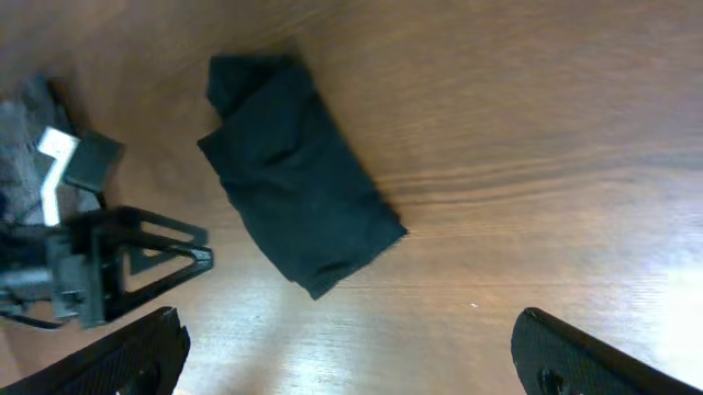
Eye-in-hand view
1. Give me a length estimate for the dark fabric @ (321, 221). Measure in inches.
Roughly 10 inches.
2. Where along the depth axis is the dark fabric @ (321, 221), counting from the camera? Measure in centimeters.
Roughly 33 centimeters.
